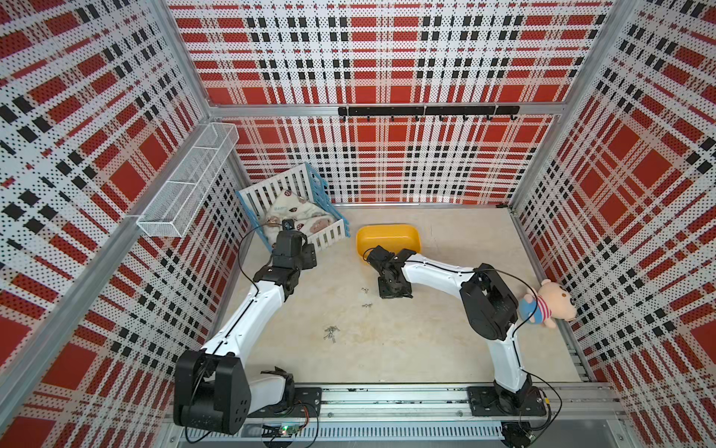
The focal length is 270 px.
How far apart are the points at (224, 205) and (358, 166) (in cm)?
54.7
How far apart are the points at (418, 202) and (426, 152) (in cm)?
27.3
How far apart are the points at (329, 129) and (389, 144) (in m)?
0.235
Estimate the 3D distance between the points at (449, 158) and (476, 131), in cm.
13.9
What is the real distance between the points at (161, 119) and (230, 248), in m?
0.504
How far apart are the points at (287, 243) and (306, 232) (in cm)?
41.1
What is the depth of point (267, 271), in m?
0.606
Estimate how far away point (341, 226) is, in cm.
106.1
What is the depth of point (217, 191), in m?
0.995
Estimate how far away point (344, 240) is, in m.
1.112
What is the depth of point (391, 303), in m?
0.951
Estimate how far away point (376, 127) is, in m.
0.998
